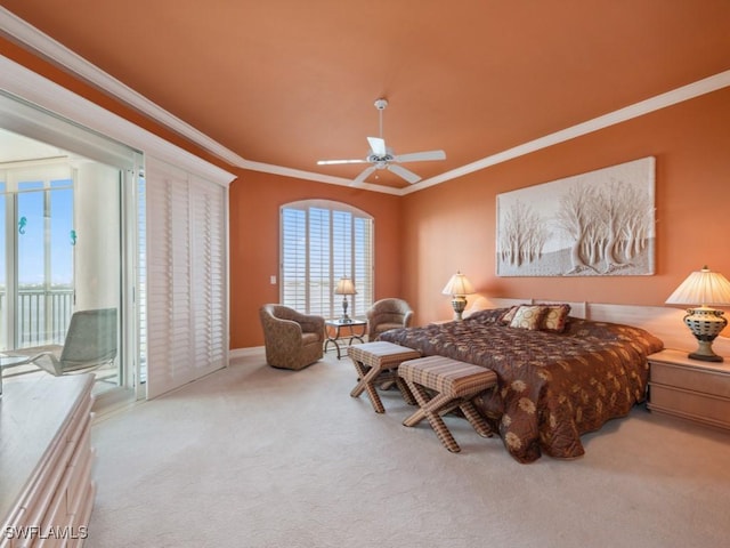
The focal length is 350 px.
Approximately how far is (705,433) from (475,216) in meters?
3.55

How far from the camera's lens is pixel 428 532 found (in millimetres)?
1659

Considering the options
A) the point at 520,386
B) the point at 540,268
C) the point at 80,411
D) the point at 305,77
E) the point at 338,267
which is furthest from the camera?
the point at 338,267

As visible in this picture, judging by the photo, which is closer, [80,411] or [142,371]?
[80,411]

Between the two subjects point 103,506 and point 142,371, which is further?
point 142,371

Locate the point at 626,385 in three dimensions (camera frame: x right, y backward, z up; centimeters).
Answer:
(216, -286, -92)

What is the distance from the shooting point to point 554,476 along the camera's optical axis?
6.89 feet

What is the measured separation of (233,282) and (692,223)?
5397 millimetres

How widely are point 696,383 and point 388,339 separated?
8.62 ft

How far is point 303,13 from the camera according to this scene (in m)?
2.29

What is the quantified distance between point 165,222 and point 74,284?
3.25ft

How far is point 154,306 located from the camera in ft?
11.5

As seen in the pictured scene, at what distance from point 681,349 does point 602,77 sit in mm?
2598

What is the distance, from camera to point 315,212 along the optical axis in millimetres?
5918

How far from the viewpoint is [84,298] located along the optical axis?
335cm

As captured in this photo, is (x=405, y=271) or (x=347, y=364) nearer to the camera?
(x=347, y=364)

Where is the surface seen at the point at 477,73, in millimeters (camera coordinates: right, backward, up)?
(963, -2969, 1715)

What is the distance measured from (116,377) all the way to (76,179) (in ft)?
6.49

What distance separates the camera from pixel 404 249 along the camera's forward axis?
6.86 metres

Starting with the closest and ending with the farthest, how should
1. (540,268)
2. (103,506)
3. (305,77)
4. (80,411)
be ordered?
(80,411) < (103,506) < (305,77) < (540,268)

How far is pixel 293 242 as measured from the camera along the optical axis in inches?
224

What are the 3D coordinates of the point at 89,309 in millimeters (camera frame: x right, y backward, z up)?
(-2697, -3393, -352)

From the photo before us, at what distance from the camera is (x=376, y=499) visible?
6.23ft
